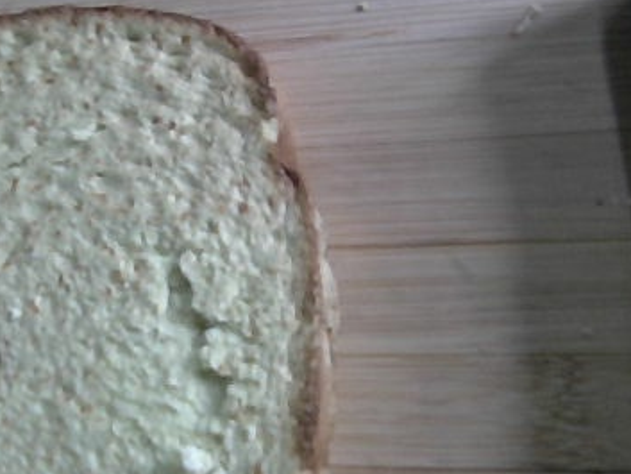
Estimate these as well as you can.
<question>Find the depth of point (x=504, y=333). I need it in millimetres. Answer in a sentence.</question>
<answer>Seen from the camera, point (x=504, y=333) lies at a depth of 174 millimetres.</answer>
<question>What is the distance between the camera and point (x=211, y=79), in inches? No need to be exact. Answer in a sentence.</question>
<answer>The distance between the lens and point (x=211, y=79) is 7 inches.</answer>
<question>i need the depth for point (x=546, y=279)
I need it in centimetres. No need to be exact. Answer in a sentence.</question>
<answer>The z-distance from the camera to point (x=546, y=279) is 17 centimetres.</answer>
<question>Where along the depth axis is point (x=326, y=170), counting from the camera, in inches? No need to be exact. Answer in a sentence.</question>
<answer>Measured from the camera, point (x=326, y=170) is 7 inches away.</answer>
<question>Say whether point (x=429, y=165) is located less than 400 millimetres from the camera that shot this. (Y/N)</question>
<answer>Y</answer>
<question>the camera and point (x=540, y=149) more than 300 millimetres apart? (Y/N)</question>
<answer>N</answer>
